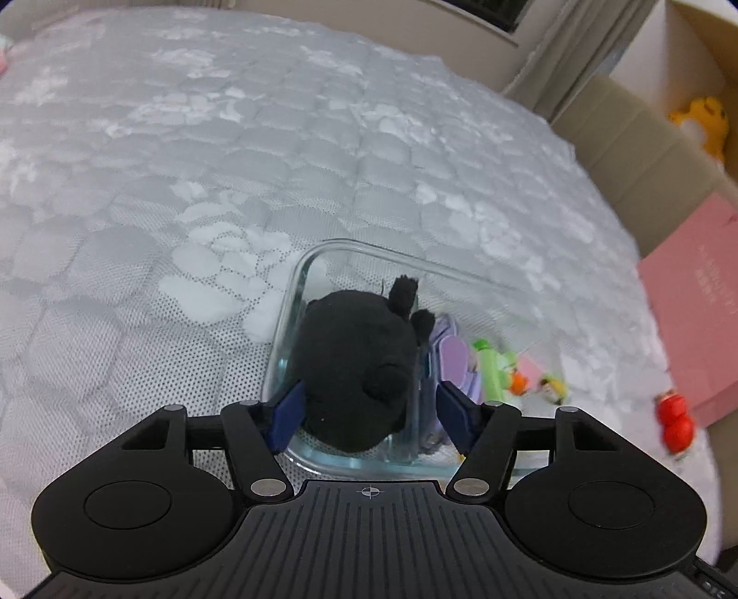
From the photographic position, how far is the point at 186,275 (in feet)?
0.712

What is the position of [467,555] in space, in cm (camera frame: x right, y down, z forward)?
(1.6, 4.1, 4.3)

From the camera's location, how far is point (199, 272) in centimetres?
22.2

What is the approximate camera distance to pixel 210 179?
0.276 m

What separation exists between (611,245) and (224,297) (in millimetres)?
668

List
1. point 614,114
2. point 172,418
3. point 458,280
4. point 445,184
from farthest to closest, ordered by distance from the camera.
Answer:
point 614,114
point 445,184
point 458,280
point 172,418

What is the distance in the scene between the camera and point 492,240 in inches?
14.66

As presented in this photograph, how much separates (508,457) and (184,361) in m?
0.184

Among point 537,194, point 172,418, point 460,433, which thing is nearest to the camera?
point 172,418

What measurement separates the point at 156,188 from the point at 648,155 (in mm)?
1071

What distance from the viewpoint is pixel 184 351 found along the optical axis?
0.617 ft

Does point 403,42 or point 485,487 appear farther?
point 403,42

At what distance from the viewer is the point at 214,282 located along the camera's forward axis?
0.223 m

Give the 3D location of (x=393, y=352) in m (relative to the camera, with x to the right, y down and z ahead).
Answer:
(0.012, 0.023, 0.161)

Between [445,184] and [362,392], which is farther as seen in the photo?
[445,184]

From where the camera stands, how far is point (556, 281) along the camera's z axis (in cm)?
38.1

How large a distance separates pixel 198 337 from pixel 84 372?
0.082 metres

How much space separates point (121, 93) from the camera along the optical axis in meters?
0.316

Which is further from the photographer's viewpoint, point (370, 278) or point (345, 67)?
point (345, 67)

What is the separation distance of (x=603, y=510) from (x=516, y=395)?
167 millimetres

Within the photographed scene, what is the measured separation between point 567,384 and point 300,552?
31.8 centimetres

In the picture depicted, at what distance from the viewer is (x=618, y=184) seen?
0.738 metres

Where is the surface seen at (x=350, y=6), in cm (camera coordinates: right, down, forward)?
(-9.8, -155.1, 130.3)
